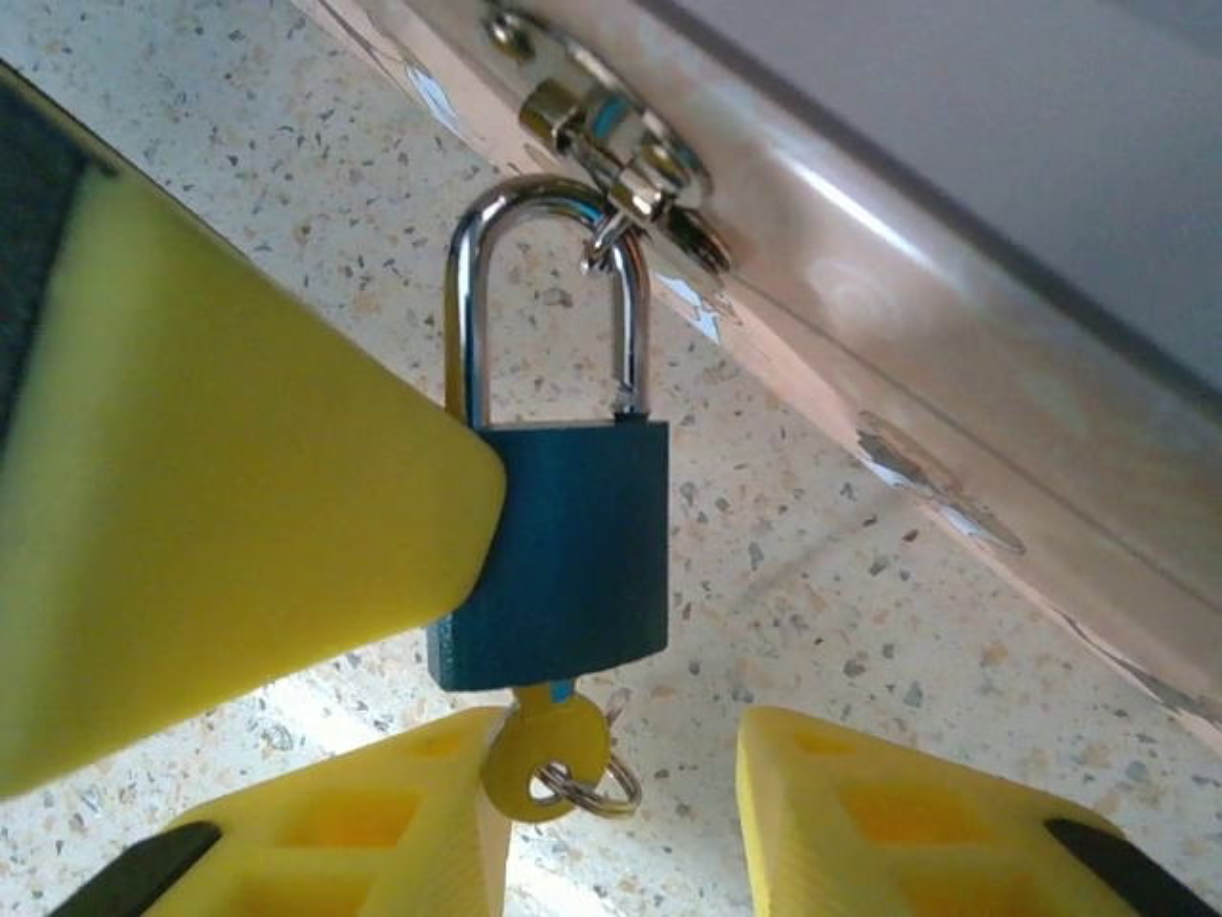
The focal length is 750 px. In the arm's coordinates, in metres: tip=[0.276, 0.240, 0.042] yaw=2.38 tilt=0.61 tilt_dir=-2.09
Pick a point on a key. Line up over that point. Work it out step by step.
Key: pixel (541, 749)
Where the gripper would land: (624, 744)
Error right in the image ~ -0.006 m
Error up in the image ~ 0.003 m
Image right, in the arm's axes = (cos(yaw), sin(yaw)) = (cos(2.38), sin(2.38)) = (-0.724, 0.690)
Image up, in the arm's axes = (-sin(yaw), cos(yaw)) = (-0.690, -0.724)
Move = error right * image right + error up * image up = -0.006 * (-0.724, 0.690) + 0.003 * (-0.690, -0.724) = (0.002, -0.006) m
Goal = tip + move = (0.276, 0.240) + (0.002, -0.006) = (0.278, 0.234) m
Distance to move = sqrt(0.002**2 + (-0.006)**2) = 0.006 m
Already lined up (within 0.02 m)? 0.006 < 0.02, so yes
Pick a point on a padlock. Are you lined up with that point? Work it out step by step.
Padlock: pixel (564, 553)
Where the gripper would land: (624, 744)
Error right in the image ~ -0.002 m
Error up in the image ~ 0.023 m
Image right, in the arm's axes = (cos(yaw), sin(yaw)) = (cos(2.38), sin(2.38)) = (-0.724, 0.690)
Image up, in the arm's axes = (-sin(yaw), cos(yaw)) = (-0.690, -0.724)
Move = error right * image right + error up * image up = -0.002 * (-0.724, 0.690) + 0.023 * (-0.690, -0.724) = (-0.014, -0.018) m
Goal = tip + move = (0.276, 0.240) + (-0.014, -0.018) = (0.262, 0.222) m
Distance to move = sqrt((-0.014)**2 + (-0.018)**2) = 0.023 m
Lined up (within 0.02 m)? 0.023 >= 0.02, so no
